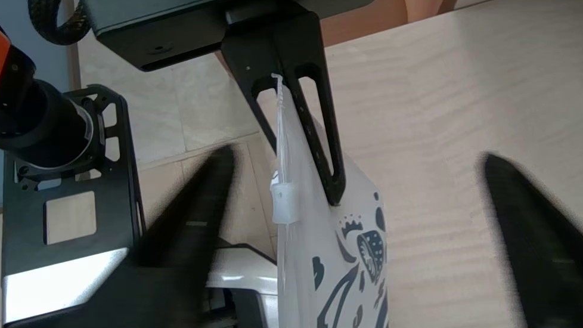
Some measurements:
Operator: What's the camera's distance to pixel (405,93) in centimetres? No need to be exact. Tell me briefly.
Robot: In camera coordinates, pixel (405,93) has a depth of 31 cm.
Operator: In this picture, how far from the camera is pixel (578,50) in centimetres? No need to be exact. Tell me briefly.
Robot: The distance between the lens and pixel (578,50) is 30 cm.
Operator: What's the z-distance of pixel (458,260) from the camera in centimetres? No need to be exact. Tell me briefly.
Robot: Pixel (458,260) appears at a camera distance of 26 cm.
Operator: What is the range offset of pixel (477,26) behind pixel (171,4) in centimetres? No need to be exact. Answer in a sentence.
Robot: The camera's distance to pixel (477,26) is greater than its distance to pixel (171,4) by 18 cm.
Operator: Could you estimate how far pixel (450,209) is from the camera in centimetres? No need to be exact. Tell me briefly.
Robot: Looking through the camera, pixel (450,209) is about 28 cm away.
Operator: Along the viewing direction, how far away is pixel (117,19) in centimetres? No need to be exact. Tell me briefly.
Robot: The image puts pixel (117,19) at a depth of 14 cm.
